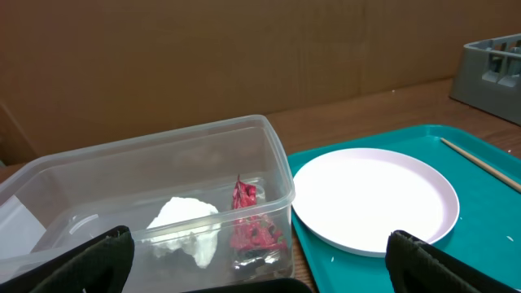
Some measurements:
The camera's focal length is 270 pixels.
How far left or right, up or down, and forward or back must the fingertips move to reach the teal tray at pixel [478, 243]?
a. 21.5cm to the left, 12.7cm up and 12.0cm forward
b. 21.5cm to the right, 12.7cm down and 12.0cm forward
c. 21.5cm to the right, 12.7cm up and 12.0cm forward
d. 21.5cm to the left, 12.7cm down and 12.0cm forward
-> b
What is the Euclidean distance from the gripper fingertips to the plate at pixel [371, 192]?
a. 28.2cm
b. 14.3cm
-> a
